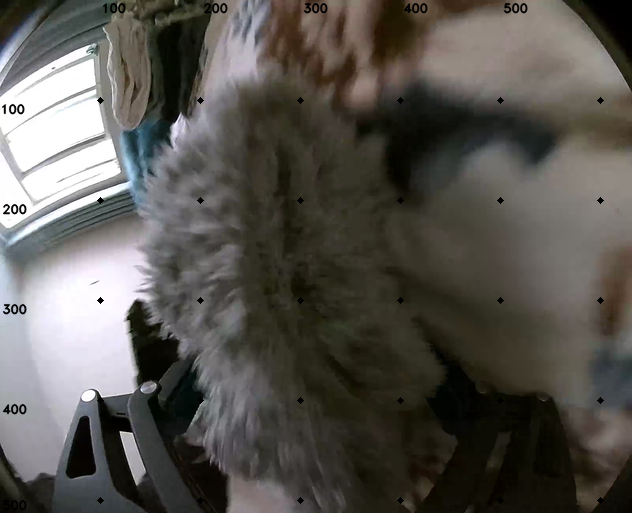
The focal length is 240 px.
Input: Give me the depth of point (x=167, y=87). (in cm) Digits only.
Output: 28.4
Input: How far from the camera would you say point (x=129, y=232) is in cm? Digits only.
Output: 177.5
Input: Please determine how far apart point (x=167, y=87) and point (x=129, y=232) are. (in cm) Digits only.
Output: 213.8
